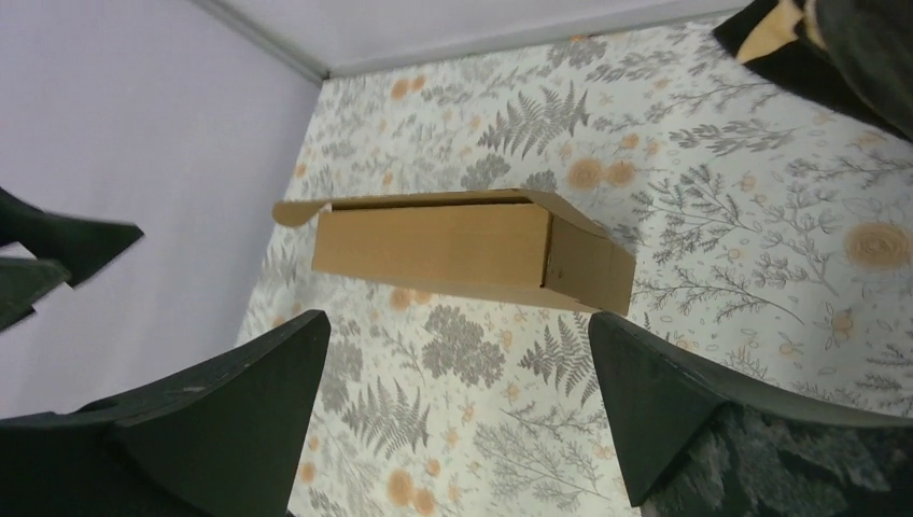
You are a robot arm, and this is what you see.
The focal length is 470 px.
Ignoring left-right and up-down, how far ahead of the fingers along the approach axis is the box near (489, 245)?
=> approx. 5.8 inches
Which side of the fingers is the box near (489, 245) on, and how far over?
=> right: 0.8 inches
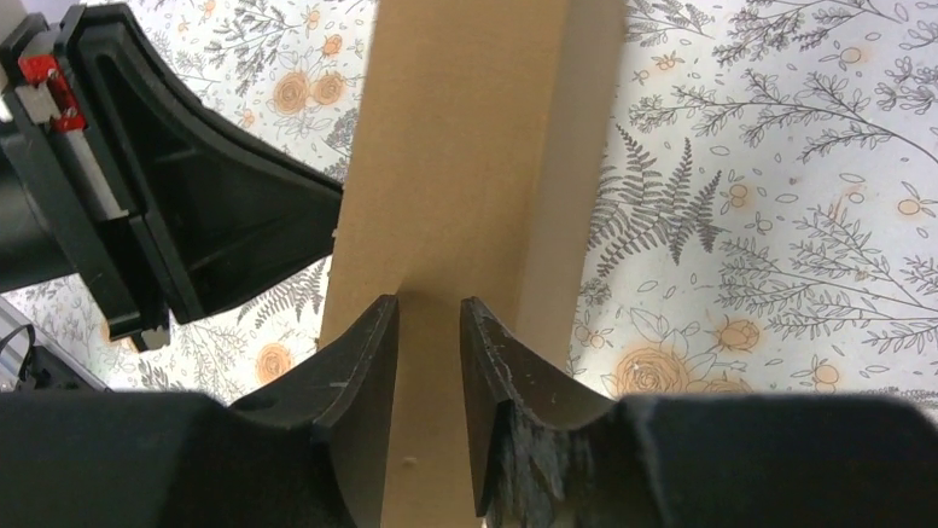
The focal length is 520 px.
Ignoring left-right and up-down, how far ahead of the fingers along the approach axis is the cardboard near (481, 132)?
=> approx. 2.1 inches
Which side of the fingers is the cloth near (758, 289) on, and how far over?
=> right: 7.4 inches
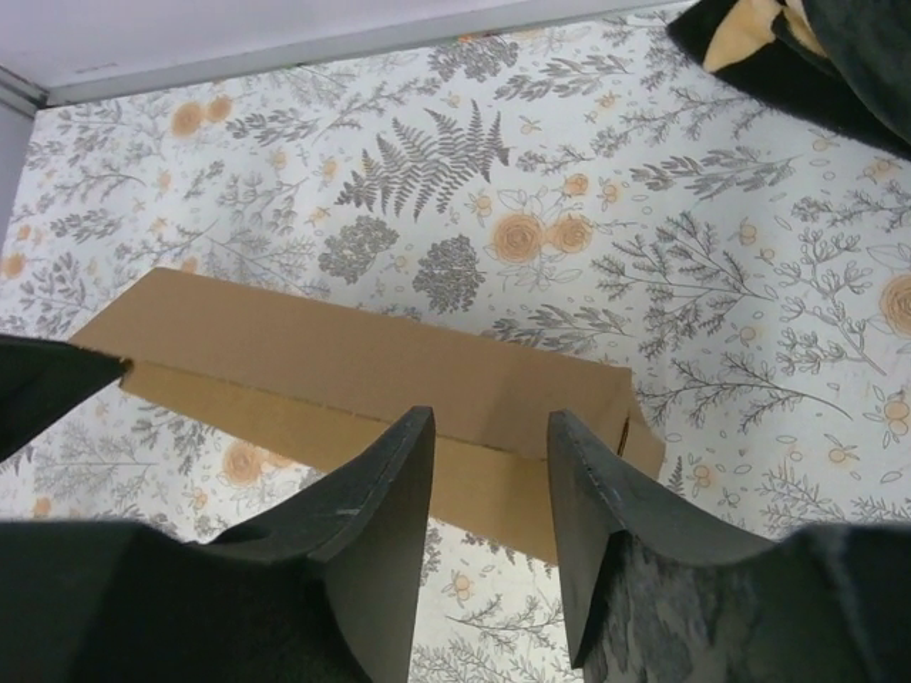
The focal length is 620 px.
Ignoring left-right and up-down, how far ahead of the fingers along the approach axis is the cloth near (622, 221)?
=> approx. 10.6 inches
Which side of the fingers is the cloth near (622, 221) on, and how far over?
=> right: 3.7 inches
